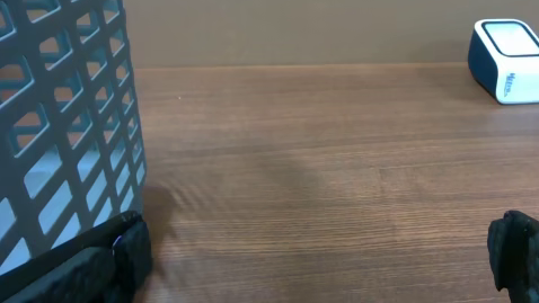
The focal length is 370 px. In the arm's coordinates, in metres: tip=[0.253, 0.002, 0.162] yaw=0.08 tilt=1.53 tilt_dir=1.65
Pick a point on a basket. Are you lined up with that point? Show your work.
Basket: pixel (58, 77)
Where the gripper would land if lowered straight down: below the image
Gap right in the image ≈ -0.130 m
Gap up in the image ≈ 0.094 m
Image right, in the arm's axes = (cos(yaw), sin(yaw)) = (cos(0.08), sin(0.08)) = (0.997, 0.080)
Image up, in the arm's axes = (-sin(yaw), cos(yaw)) = (-0.080, 0.997)
Move = gap right · image right + gap up · image up = -0.130 · (0.997, 0.080) + 0.094 · (-0.080, 0.997) = (-0.137, 0.083) m
New position = tip + move = (0.253, 0.002) + (-0.137, 0.083) = (0.116, 0.085) m
Length of the move = √((-0.137)² + 0.083²) = 0.160 m
Lined up (within 0.02 m)? 0.160 ≥ 0.02, so no
